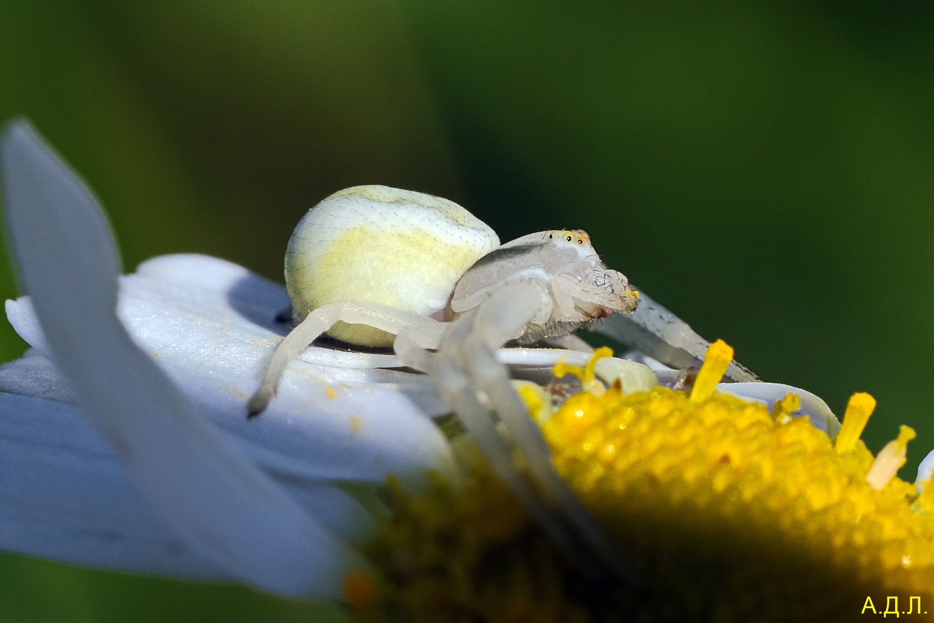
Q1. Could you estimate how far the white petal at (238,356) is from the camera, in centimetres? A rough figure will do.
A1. 3

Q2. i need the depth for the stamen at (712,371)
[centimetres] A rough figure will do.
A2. 3

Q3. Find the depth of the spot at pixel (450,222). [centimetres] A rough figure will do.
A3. 3

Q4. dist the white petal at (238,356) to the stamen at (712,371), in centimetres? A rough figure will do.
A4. 1

